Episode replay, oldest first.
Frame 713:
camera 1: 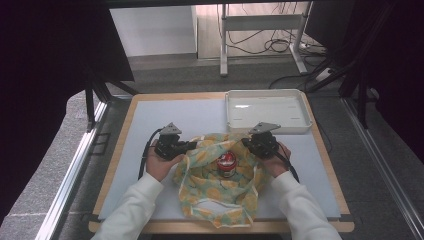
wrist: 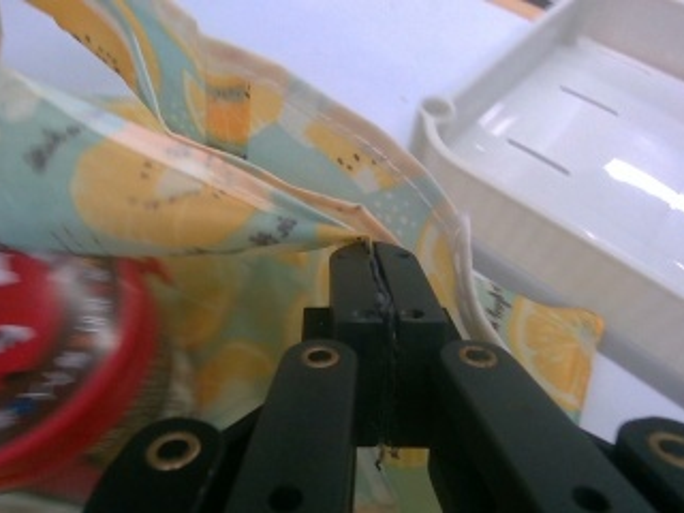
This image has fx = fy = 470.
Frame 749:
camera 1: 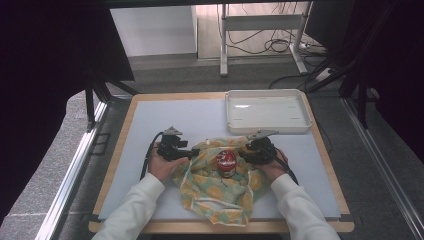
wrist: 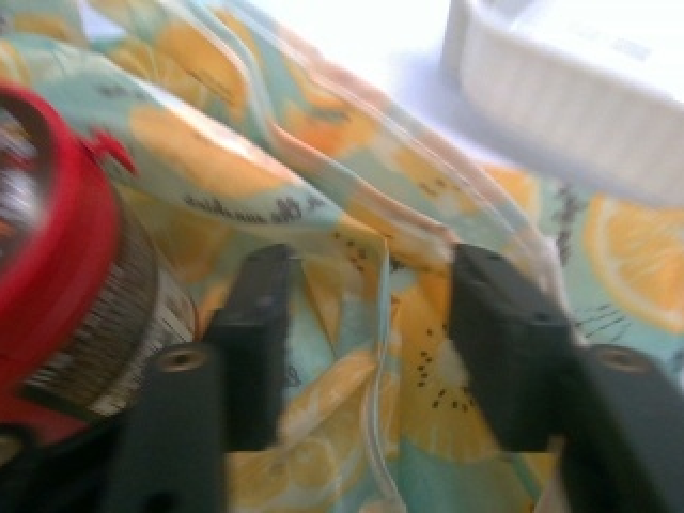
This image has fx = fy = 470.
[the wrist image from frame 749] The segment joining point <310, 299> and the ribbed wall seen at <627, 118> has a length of 0.109 metres.
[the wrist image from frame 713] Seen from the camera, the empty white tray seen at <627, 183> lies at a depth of 0.238 metres.
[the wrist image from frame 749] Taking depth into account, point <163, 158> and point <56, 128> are 0.022 metres apart.
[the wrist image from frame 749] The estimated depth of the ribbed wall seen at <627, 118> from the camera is 0.139 metres.
